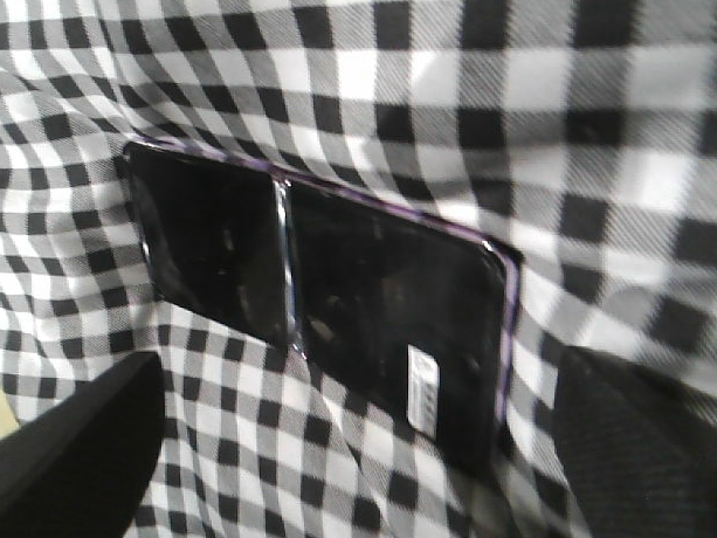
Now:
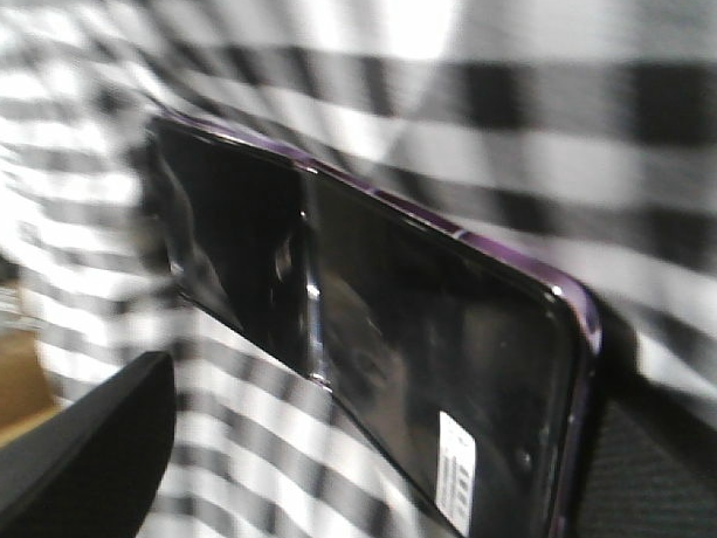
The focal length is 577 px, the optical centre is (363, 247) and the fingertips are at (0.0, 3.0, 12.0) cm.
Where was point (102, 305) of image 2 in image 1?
[45, 306]
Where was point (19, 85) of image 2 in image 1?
out of view
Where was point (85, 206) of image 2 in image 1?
[26, 218]
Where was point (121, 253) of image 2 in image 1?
[64, 258]
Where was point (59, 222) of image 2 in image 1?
out of view
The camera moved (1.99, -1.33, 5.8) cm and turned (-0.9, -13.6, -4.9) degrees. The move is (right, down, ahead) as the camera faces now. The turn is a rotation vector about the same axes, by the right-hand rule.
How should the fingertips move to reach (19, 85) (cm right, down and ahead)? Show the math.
Match in image 1: out of view, so can't triangulate
Depth by eye ≈ 21.1 cm
Right of the camera = (x - centre x) × depth / focal length = (19 - 363) × 21.1 / 577 = -12.6 cm
Down from the camera = (y - centre y) × depth / focal length = (85 - 247) × 21.1 / 577 = -5.9 cm
From the fingertips = (right, down, depth) - fingertips = (-12.6, -5.9, 21.1) - (0.0, 3.0, 12.0) = (-12.6, -8.9, 9.1) cm
Between the fingers? no
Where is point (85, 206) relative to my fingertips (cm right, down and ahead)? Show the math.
Match in image 1: (26, 218)
Lens distortion: small
Corrected for the turn = (26, 218) rotated by (0.9, 13.6, 4.9) degrees = (193, 192)
Parallax in x = 193 - 85 = 108 px
Pixels from centre = 193 - 363 = -170 px
Depth = (focal length × move right - pixels from centre × move ahead) / parallax = (577 × 1.99 - (-170) × 5.8) / 108 = (1148.23 - (-986)) / 108 = 2134.23 / 108 = 19.8 cm
Right of the camera = (x - centre x) × depth / focal length = (85 - 363) × 19.8 / 577 = -9.5 cm
Down from the camera = (y - centre y) × depth / focal length = (206 - 247) × 19.8 / 577 = -1.4 cm
From the fingertips = (right, down, depth) - fingertips = (-9.5, -1.4, 19.8) - (0.0, 3.0, 12.0) = (-9.5, -4.4, 7.8) cm
Between the fingers? no
